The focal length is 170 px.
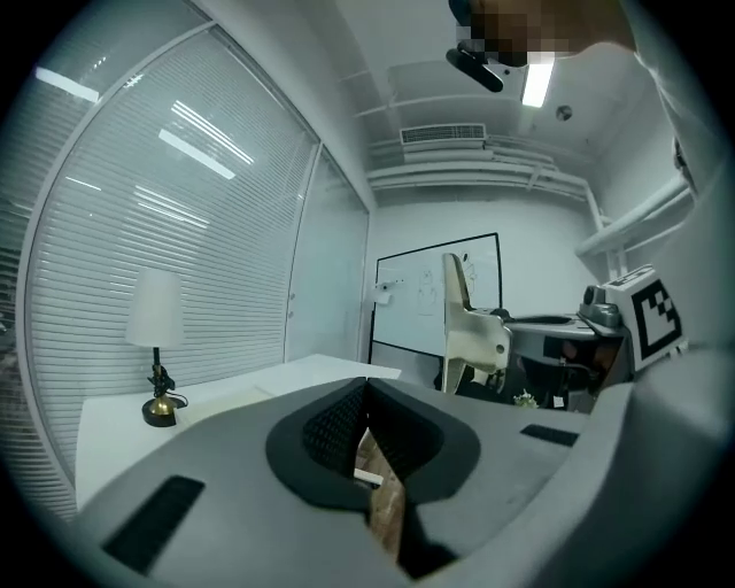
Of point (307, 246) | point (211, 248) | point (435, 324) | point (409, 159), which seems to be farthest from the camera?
point (409, 159)

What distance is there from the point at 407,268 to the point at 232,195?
54.55 inches

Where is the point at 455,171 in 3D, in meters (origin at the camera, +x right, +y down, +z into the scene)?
(0.973, -1.363, 1.577)

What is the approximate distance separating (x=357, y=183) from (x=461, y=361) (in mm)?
1916

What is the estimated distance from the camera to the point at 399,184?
1.834 metres

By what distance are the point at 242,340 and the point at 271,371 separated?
0.213 meters

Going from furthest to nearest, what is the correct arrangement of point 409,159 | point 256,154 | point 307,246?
1. point 409,159
2. point 307,246
3. point 256,154

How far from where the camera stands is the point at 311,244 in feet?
3.597

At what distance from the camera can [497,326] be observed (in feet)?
0.458

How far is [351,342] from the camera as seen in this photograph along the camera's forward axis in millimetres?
1700

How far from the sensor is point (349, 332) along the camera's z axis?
5.412 ft

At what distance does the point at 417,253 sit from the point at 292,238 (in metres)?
1.051

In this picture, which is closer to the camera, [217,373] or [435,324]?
[217,373]

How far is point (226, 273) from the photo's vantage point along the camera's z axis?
607 millimetres

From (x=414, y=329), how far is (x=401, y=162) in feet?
6.518

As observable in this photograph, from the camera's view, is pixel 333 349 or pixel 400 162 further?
pixel 400 162

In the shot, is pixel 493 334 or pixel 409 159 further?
pixel 409 159

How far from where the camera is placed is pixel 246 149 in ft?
1.894

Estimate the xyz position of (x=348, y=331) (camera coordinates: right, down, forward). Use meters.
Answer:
(-0.187, 0.363, 1.635)

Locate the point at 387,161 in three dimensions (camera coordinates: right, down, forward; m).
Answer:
(0.252, -1.708, 1.907)

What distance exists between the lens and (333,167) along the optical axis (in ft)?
4.076

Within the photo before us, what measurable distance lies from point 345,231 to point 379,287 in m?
0.662

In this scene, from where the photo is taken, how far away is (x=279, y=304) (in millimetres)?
885
